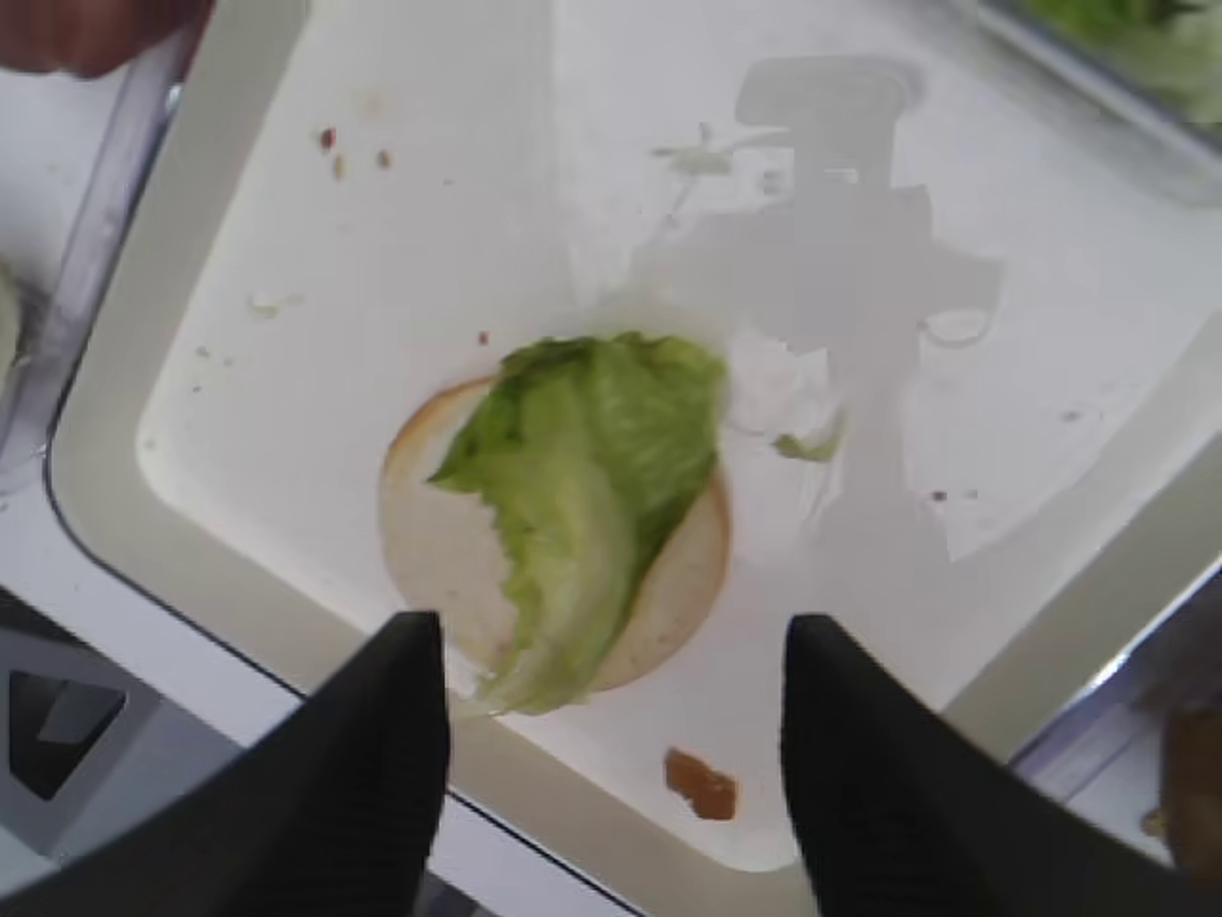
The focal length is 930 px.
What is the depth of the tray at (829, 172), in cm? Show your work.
Physical size ~ 24.9 cm
Opposite edges: (192, 74), (1104, 661)
Size in the image = sqrt((1104 - 192)**2 + (661 - 74)**2) = 1085 px
Depth = focal length * physical size / size in the image = 930 * 24.9 / 1085 = 21.3 cm
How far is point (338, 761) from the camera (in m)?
0.082
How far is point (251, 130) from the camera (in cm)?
23.7
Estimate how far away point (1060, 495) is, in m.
0.226
